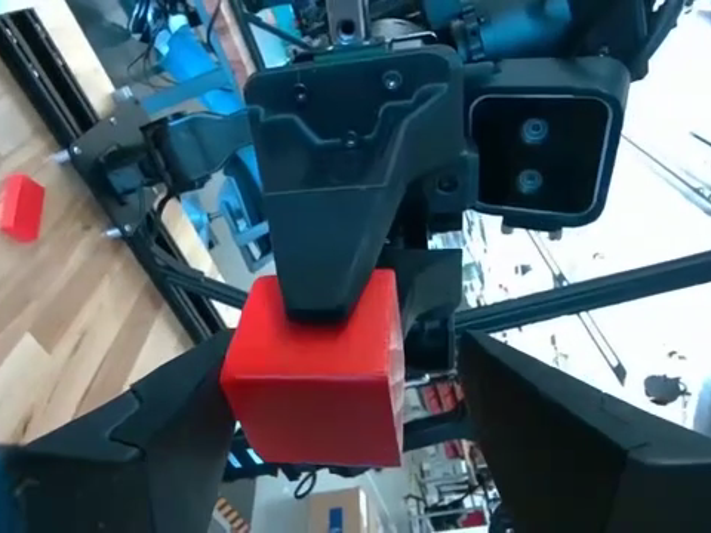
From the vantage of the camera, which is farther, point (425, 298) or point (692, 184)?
point (692, 184)

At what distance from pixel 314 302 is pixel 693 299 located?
3.930m

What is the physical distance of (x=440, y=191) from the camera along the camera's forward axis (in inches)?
6.72

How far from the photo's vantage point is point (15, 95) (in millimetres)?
483

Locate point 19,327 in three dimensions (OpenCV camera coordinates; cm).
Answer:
(-30.8, 5.6, 41.3)

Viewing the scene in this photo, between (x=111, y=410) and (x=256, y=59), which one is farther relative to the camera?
(x=256, y=59)

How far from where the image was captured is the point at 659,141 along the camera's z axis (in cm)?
331.6

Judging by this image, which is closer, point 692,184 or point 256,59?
point 256,59

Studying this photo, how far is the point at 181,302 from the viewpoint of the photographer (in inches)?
26.54

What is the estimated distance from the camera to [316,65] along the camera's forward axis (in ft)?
0.423

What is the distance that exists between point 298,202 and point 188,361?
44 mm

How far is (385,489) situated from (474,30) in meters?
5.076

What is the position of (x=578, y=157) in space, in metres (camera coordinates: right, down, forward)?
(0.075, -0.037, 0.170)

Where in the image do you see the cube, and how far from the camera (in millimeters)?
[316,363], 86 millimeters

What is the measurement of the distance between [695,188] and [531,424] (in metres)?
3.699

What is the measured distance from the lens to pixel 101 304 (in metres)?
0.529

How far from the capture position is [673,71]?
123.59 inches

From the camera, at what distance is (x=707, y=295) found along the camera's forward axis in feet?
9.254
